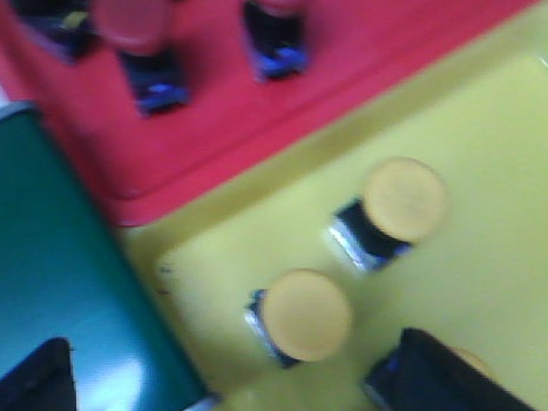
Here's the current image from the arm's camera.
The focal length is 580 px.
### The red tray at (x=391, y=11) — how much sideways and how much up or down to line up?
0.09 m to the right / 0.07 m up

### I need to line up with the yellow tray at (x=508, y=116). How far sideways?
0.16 m to the right

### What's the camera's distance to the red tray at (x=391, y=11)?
0.36 m

